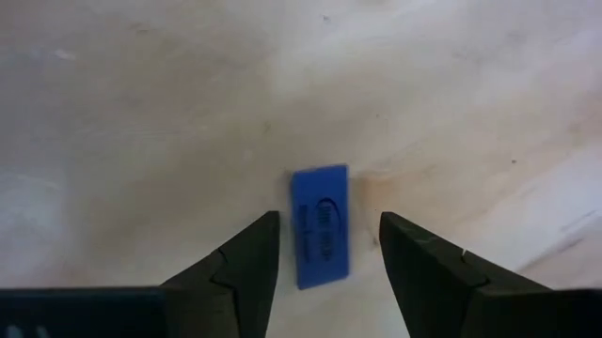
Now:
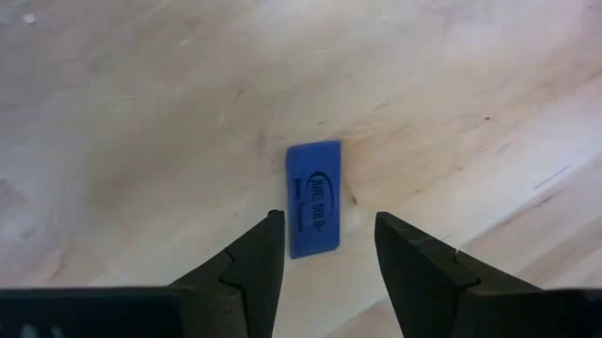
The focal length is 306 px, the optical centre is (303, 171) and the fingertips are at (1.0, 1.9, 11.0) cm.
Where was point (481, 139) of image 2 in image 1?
[506, 182]
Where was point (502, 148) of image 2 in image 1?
[528, 191]
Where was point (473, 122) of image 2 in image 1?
[499, 165]
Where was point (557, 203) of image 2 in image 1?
[582, 248]
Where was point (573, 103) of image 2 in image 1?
out of view
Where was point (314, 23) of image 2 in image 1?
[346, 65]
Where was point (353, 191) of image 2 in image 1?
[374, 233]
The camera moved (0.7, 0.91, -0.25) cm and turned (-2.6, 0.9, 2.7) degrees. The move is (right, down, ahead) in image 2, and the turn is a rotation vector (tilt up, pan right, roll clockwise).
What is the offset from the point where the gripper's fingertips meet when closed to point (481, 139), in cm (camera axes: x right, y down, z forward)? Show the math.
In image 1: (506, 182)
Lens distortion: small
With the camera's turn undone = (506, 182) rotated by (2.6, -0.9, -2.7) degrees = (499, 159)
Parallax in y = 159 - 139 = 20 px
Pixels from centre = 159 - 171 = -12 px
Depth = (focal length * move down - pixels from centre * move ahead) / parallax = (306 * 0.91 - (-12) * (-0.25)) / 20 = (278.46 - 3) / 20 = 275.46 / 20 = 13.8 cm
Right of the camera = (x - centre x) * depth / focal length = (481 - 303) * 13.8 / 306 = 8.0 cm
Down from the camera = (y - centre y) * depth / focal length = (139 - 171) * 13.8 / 306 = -1.4 cm
From the fingertips = (right, down, depth) - fingertips = (8.0, -1.4, 13.8) - (1.0, 1.9, 11.0) = (7.0, -3.3, 2.8) cm
Between the fingers? no
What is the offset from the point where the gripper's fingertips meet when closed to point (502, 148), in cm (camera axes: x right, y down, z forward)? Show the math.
In image 1: (528, 191)
Lens distortion: small
With the camera's turn undone = (528, 191) rotated by (2.6, -0.9, -2.7) degrees = (521, 167)
Parallax in x = 521 - 502 = 19 px
Pixels from centre = 521 - 303 = 218 px
Depth = (focal length * move right - pixels from centre * move ahead) / parallax = (306 * 0.7 - 218 * (-0.25)) / 19 = (214.2 - (-54.5)) / 19 = 268.7 / 19 = 14.1 cm
Right of the camera = (x - centre x) * depth / focal length = (502 - 303) * 14.1 / 306 = 9.2 cm
Down from the camera = (y - centre y) * depth / focal length = (148 - 171) * 14.1 / 306 = -1.1 cm
From the fingertips = (right, down, depth) - fingertips = (9.2, -1.1, 14.1) - (1.0, 1.9, 11.0) = (8.2, -3.0, 3.1) cm
Between the fingers? no
